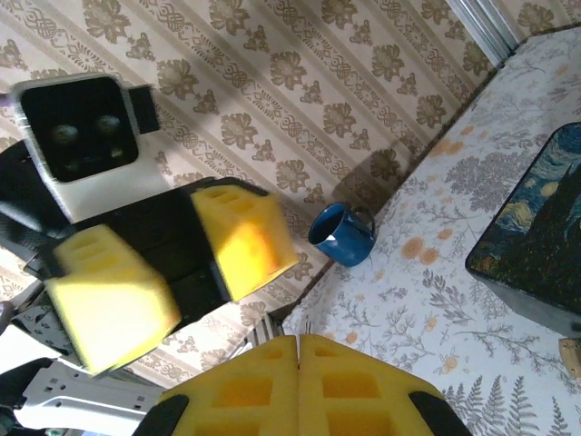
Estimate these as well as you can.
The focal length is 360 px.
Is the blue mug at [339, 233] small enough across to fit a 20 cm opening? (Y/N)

Y

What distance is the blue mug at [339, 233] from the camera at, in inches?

about 22.9 in

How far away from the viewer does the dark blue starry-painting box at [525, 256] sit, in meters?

about 0.293 m

